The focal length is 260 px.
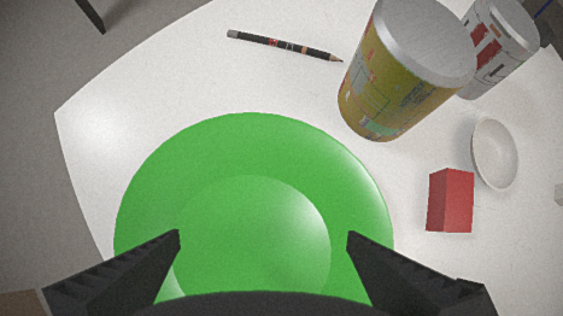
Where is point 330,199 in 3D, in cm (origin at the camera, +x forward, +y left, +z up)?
(19.7, -3.9, -3.3)

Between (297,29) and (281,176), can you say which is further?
(297,29)

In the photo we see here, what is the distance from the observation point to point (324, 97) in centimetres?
22.6

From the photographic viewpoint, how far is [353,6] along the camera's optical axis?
25.6cm

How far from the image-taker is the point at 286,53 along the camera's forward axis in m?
0.237

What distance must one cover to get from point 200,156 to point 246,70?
93 mm

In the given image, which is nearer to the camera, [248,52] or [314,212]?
[314,212]

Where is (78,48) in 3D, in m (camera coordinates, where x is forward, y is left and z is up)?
(1.132, 1.251, 0.664)

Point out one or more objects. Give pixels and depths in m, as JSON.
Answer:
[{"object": "plate", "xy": [254, 208], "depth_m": 0.198}, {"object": "pencil", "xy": [282, 45], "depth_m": 0.230}, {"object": "bowl", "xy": [494, 153], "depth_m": 0.213}, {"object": "block", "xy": [450, 202], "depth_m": 0.177}, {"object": "can", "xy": [404, 65], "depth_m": 0.116}]

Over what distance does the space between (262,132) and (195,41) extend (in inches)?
5.17

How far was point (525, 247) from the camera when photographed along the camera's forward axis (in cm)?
19.2

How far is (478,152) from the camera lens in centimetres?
21.3

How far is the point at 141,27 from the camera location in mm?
1157

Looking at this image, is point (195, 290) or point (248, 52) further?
point (248, 52)

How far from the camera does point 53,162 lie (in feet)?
3.167

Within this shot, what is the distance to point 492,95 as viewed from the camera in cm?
23.5

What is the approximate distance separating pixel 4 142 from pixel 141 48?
6.025 ft

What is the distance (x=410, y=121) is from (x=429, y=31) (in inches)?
2.54
